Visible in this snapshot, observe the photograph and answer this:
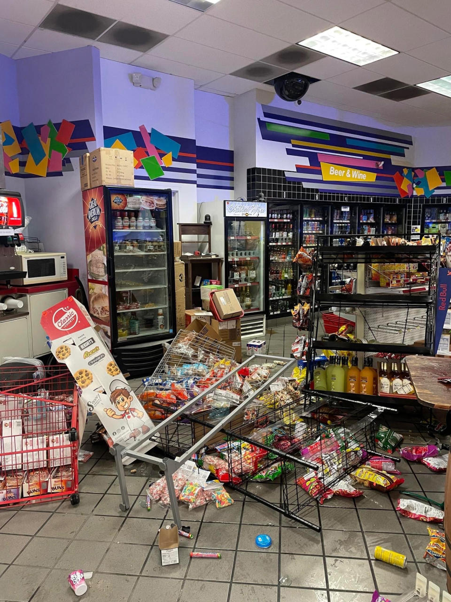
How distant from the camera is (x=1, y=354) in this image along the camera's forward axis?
177 inches

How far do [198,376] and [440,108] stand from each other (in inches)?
297

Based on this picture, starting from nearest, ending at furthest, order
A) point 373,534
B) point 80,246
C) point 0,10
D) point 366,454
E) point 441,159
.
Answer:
1. point 373,534
2. point 366,454
3. point 0,10
4. point 80,246
5. point 441,159

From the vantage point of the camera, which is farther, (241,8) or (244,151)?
(244,151)

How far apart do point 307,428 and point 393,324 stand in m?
1.27

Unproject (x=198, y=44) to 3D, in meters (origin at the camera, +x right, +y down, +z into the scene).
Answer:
(-0.33, -3.07, 5.24)

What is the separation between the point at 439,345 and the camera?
4.23 metres

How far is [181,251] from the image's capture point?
612 cm

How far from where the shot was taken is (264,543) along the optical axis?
7.96 feet

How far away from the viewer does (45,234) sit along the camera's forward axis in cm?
593

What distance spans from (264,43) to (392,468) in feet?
15.8

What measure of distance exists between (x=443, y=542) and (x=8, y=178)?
5.89 metres

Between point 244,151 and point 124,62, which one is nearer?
point 124,62

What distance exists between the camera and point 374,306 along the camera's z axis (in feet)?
12.2

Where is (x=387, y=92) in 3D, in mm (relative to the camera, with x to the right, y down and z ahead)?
(2730, -3496, 7371)

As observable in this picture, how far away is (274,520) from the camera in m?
2.66

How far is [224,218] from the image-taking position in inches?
260

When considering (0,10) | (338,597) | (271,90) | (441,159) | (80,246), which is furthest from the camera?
(441,159)

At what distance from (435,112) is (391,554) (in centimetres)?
864

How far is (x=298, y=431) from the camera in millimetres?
3469

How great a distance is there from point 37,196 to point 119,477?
14.4 ft

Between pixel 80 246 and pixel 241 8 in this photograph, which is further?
pixel 80 246

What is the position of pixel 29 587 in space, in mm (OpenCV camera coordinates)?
(-974, 1423, 2182)
